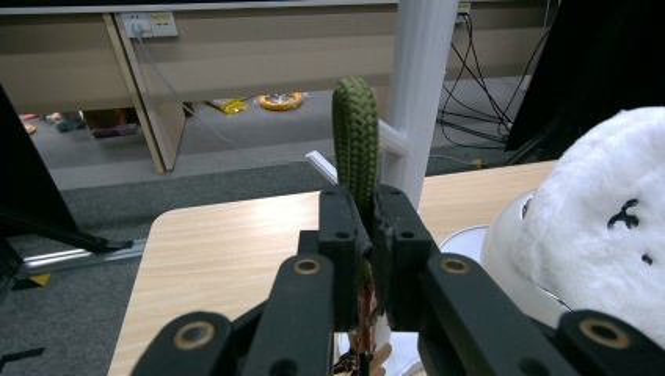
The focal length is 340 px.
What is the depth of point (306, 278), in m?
0.068
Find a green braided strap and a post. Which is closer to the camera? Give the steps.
Green braided strap: pixel (355, 148), depth ≈ 9.5 cm
Post: pixel (422, 86), depth ≈ 12.4 cm
Depths: 9.5 < 12.4
Closer to the camera: green braided strap
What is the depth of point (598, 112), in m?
1.214
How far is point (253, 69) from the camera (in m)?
1.429
